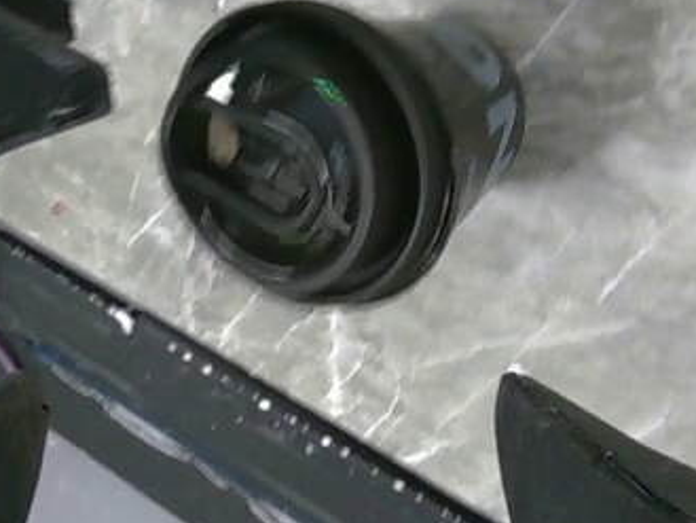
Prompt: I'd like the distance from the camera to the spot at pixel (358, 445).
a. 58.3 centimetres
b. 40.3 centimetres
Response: b.

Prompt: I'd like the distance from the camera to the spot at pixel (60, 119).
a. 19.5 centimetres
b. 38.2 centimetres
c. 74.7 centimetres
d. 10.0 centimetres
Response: a.

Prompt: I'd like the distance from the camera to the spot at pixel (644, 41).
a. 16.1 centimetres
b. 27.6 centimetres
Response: b.

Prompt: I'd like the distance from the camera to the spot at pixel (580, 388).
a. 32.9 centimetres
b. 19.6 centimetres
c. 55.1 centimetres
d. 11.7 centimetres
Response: a.

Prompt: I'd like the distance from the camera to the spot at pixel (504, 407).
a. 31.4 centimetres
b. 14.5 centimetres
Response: b.

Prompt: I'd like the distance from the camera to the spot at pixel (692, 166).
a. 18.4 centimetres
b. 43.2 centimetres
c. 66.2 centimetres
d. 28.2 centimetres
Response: d.

